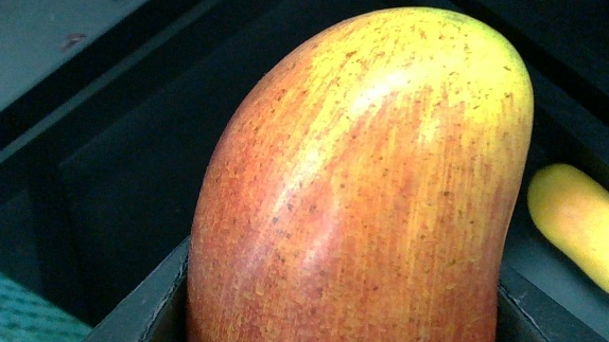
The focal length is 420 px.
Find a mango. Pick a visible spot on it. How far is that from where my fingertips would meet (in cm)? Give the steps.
Where the fingertips would meet: pixel (329, 253), depth ≈ 10.0 cm
Mango: pixel (360, 207), depth ≈ 6.1 cm
Ahead = object depth − fingertip depth = 6.1 − 10.0 = -3.9 cm
Right of the fingertips ≈ 0.1 cm
Down from the fingertips ≈ -1.6 cm
Distance = √(ahead² + right² + down²) = √((-3.9)² + 0.1² + (-1.6)²) = 4.2 cm
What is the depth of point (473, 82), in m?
0.067
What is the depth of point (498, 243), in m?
0.070
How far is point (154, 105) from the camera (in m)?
0.692
